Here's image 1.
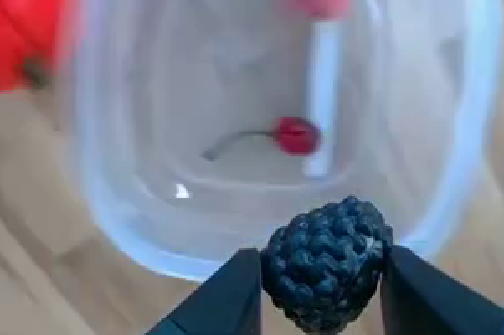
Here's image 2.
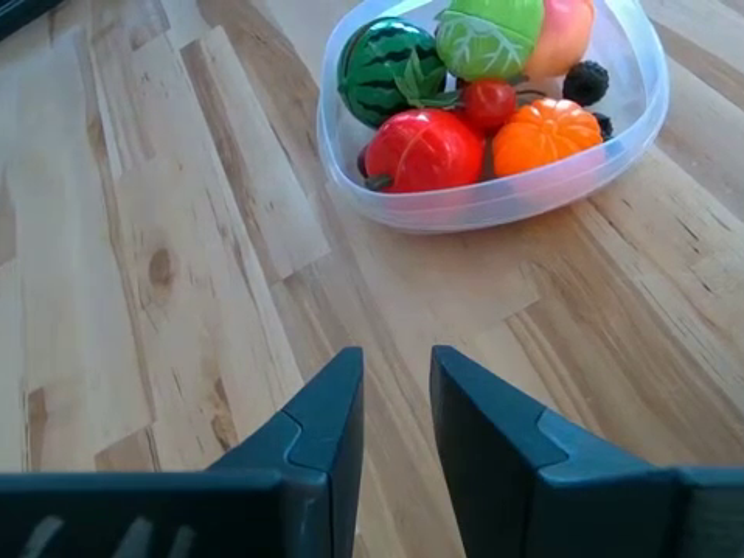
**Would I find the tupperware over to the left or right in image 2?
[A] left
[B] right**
[B]

